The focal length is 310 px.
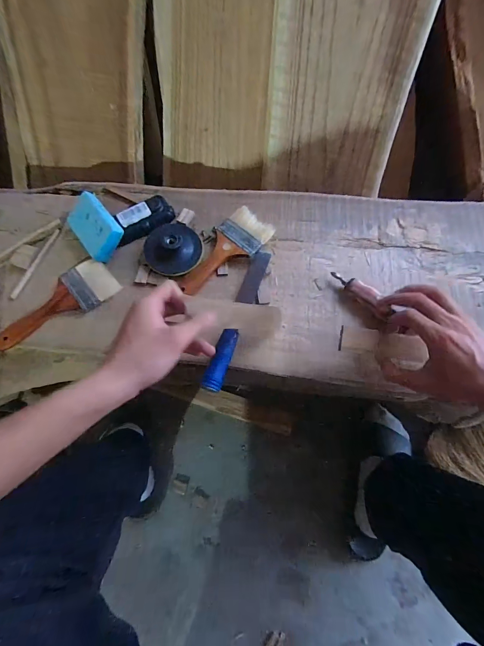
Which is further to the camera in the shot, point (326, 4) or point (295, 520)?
point (295, 520)

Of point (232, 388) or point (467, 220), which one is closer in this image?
point (467, 220)

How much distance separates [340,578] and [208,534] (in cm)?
25.2

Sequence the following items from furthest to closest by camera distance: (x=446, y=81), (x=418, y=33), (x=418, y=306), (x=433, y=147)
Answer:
(x=433, y=147), (x=446, y=81), (x=418, y=33), (x=418, y=306)

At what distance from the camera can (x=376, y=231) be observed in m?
0.500

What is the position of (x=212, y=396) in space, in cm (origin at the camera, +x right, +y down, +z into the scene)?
(-6.7, 16.9, 71.1)

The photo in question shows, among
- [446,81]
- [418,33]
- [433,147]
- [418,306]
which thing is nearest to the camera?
[418,306]

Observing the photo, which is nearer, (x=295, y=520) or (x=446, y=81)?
(x=446, y=81)

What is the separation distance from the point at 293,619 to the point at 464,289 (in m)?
0.618

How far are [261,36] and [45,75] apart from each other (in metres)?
0.408

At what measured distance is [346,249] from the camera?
1.597 feet

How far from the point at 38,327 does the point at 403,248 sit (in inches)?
22.11

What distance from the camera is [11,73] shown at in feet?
1.927

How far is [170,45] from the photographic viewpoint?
55.2 cm

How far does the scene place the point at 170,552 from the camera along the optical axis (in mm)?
584

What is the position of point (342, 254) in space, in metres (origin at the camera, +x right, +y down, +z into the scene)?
(0.157, -0.106, 0.482)

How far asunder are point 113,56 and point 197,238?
0.389 metres

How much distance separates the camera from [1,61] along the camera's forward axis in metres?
0.589

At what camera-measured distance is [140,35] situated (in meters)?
0.552

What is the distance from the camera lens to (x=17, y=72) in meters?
0.585

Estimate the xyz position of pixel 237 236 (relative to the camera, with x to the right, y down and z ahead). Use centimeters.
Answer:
(-0.7, -13.2, 47.2)

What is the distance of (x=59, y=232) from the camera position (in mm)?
500

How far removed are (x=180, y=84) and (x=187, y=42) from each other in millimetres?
60
